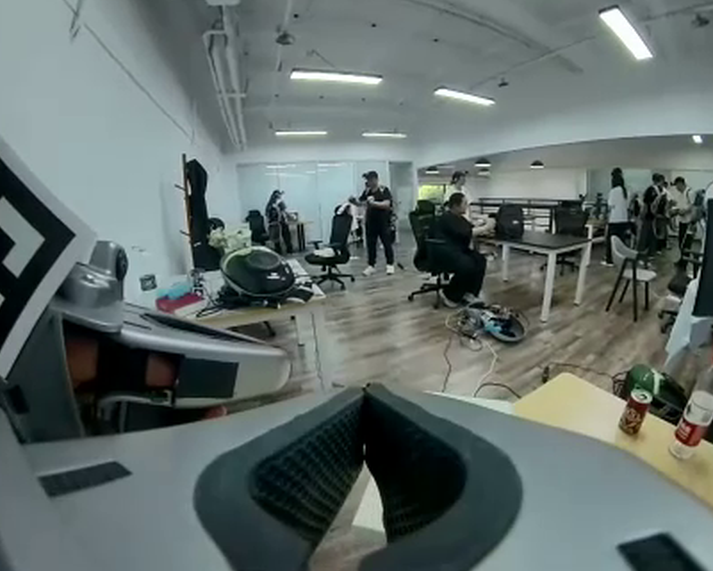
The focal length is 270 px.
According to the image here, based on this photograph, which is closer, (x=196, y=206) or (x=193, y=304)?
(x=193, y=304)

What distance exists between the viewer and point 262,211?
588.9 cm

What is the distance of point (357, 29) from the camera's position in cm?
273.9

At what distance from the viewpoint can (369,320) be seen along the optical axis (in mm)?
2830

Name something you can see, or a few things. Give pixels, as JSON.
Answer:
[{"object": "table", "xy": [703, 482]}]

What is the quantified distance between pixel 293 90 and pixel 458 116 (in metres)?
3.916

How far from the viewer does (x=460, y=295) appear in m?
2.908

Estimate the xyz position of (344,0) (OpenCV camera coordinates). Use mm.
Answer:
(-172, -3270, 2129)

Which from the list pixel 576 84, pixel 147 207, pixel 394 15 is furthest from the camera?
pixel 576 84

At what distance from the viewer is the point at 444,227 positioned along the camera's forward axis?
109.92 inches

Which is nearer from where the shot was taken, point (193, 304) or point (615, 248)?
point (193, 304)

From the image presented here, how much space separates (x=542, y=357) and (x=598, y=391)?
1532mm

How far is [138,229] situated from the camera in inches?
57.32

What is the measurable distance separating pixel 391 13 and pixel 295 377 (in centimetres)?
419.0

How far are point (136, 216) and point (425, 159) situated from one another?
6003 mm

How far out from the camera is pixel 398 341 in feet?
7.779

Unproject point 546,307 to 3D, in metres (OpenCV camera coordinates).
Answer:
(1.834, 0.258, 2.297)

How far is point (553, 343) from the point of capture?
1.974m
